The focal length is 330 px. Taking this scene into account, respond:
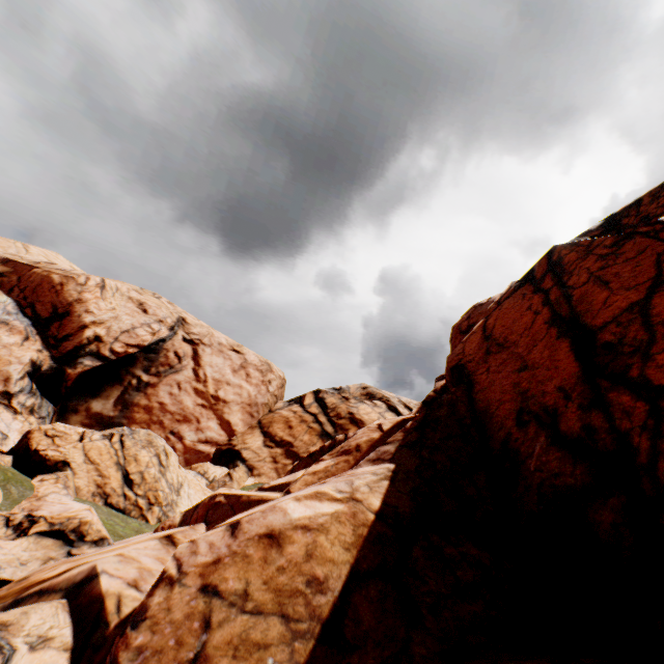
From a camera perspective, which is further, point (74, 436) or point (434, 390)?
point (74, 436)

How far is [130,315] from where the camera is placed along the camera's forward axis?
3133cm

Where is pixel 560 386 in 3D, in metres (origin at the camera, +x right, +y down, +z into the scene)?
(6.41, 1.53, 9.30)

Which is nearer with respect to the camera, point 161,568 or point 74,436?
point 161,568

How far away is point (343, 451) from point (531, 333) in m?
8.85

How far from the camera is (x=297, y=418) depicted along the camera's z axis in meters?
36.8

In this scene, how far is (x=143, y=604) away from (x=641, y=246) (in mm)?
14266

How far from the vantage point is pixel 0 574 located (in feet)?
31.7

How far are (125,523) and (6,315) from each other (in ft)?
66.3

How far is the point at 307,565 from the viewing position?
6328mm

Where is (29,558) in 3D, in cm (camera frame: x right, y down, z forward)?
(-974, 730, 1069)

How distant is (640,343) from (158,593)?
11.4 m

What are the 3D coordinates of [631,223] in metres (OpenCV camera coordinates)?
(10.39, -3.76, 11.52)

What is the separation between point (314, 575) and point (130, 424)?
30076 mm

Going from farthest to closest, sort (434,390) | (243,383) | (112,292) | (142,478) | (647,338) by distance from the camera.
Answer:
(243,383) > (112,292) > (142,478) > (434,390) > (647,338)

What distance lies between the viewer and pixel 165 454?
22500mm

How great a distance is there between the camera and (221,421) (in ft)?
114

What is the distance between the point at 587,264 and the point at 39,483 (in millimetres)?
24441

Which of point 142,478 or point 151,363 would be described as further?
point 151,363

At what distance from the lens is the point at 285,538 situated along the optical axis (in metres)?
6.73

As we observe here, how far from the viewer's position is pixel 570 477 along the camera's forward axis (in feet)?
26.8

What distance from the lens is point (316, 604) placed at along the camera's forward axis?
594 cm

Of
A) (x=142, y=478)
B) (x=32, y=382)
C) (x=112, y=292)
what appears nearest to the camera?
(x=142, y=478)
